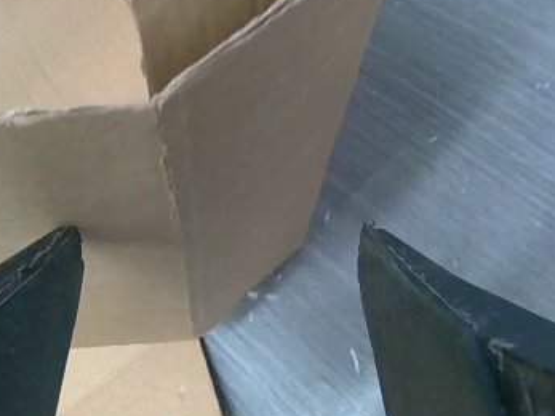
Q: Quick one: depth of the point at (21, 148)? (Unit: centimetres) Digits only.
A: 11.2
Q: Need the farther of the point at (413, 180) and the point at (63, 272) from the camera.
A: point at (413, 180)
Q: Along the camera's optical axis, how much farther is the point at (343, 228) than the point at (362, 292)? (Unit: centimetres) Digits only.
A: 12.7
Q: Not the pixel distance, the real one: how far is the point at (282, 380) from the point at (343, 228)? (Unit: centimetres) Digits only.
A: 7.0
Q: Looking at this photo, what's the depth of the point at (527, 180)? (Unit: centimetres) Digits only.
A: 25.9
Q: Depth to the point at (282, 380), please. (Unit: centimetres) Digits only.
A: 27.3
Q: I need the actual distance from the point at (413, 180) to the point at (527, 180), not the on-screen one. (Unit: centimetres) Digits only.
A: 4.4
